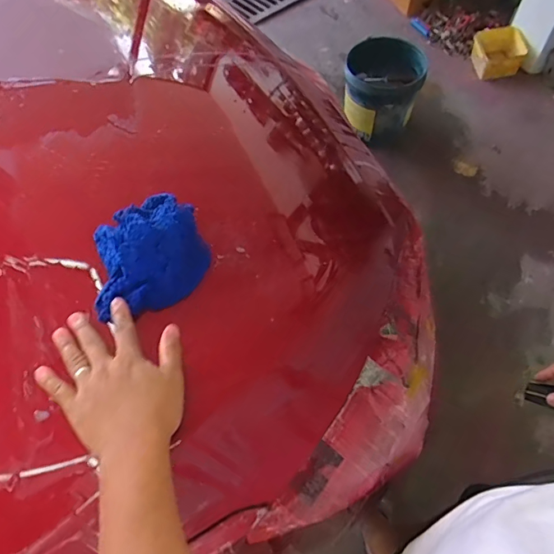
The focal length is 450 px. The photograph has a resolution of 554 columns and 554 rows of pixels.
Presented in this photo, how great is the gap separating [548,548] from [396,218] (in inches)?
25.00

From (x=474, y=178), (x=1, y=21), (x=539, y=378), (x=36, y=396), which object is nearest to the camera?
(x=36, y=396)

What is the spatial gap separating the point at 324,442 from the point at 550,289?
140.3cm

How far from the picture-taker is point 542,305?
5.194 feet

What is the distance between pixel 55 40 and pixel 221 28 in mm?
570

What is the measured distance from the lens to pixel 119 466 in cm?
38.0

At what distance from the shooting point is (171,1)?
141.8 cm

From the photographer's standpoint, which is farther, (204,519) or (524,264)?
(524,264)

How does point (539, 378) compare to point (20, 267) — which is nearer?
point (20, 267)

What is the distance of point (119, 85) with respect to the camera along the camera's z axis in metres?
0.762

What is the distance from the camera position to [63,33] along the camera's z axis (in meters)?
0.817

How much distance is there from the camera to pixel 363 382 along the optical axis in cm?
60.6

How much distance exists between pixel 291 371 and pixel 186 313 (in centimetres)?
15.1

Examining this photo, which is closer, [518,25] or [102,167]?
[102,167]

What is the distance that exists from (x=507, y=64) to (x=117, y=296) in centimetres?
222.0

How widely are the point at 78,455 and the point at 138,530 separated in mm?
143

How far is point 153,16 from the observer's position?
1563 millimetres

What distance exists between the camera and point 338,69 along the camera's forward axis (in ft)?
6.883

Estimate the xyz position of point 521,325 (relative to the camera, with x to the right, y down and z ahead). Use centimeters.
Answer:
(85.1, 16.9, 155.8)

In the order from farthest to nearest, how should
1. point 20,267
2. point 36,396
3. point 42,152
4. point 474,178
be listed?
point 474,178 → point 42,152 → point 20,267 → point 36,396

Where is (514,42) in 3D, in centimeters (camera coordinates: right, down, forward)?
(109.2, -108.0, 203.8)

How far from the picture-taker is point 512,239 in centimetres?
168.5

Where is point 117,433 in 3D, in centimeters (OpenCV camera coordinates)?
(-14.2, 13.9, 39.9)
